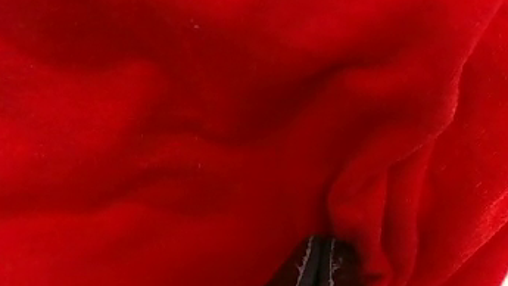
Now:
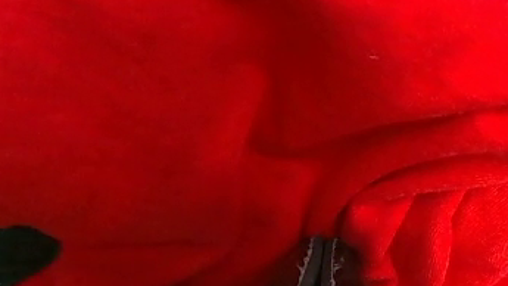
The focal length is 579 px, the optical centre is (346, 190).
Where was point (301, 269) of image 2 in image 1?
on the gripper
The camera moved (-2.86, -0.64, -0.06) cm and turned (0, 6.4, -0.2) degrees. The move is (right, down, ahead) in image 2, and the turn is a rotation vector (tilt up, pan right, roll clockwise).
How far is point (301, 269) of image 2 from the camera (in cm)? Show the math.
Match in image 1: it moves with the camera, so can't triangulate
Estimated depth ≈ 11.8 cm
